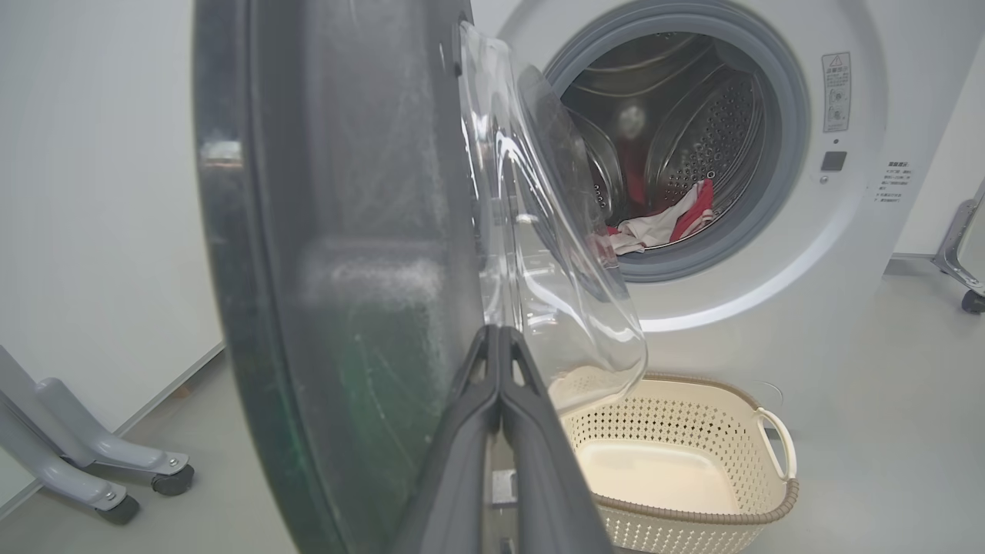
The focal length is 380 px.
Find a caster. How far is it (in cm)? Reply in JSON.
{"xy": [169, 485], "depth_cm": 61.3}
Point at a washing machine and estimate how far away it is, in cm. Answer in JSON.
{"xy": [778, 97], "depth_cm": 37.3}
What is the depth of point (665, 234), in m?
0.570
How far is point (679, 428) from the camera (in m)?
0.575
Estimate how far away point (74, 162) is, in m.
0.567
